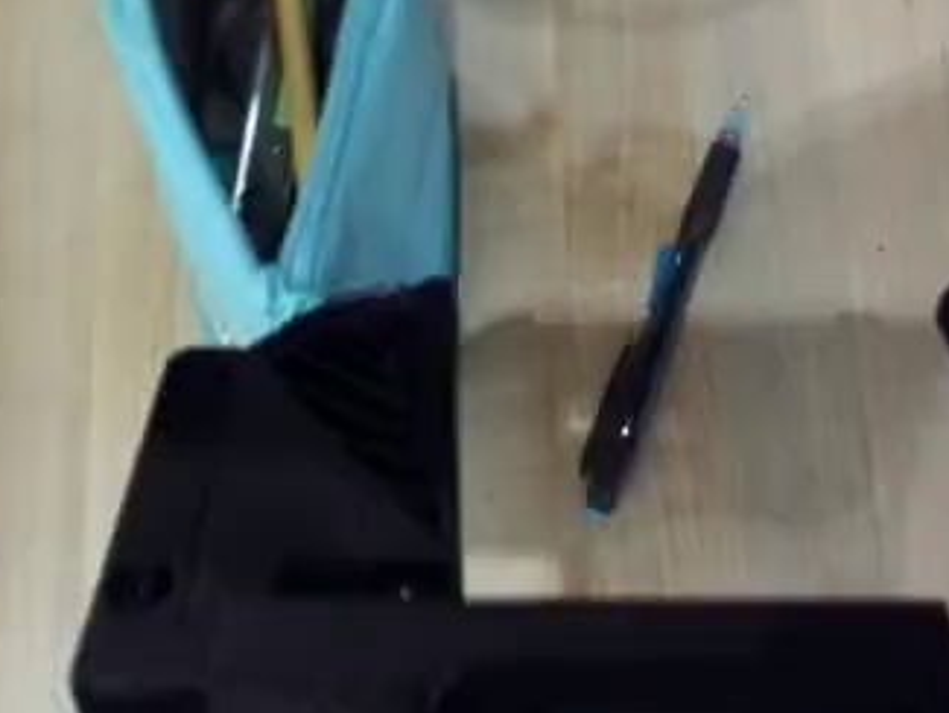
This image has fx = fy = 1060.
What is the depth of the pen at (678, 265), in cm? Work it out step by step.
Real size ≈ 14.3 cm
Opposite edges: (589, 508), (736, 108)
Size in the image = √((736 - 589)² + (508 - 108)²) = 426 px
Depth = focal length · real size / size in the image = 1060 · 14.3 / 426 = 35.6 cm
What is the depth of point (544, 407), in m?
0.360
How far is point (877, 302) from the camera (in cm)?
34.3
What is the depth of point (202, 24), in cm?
38.9
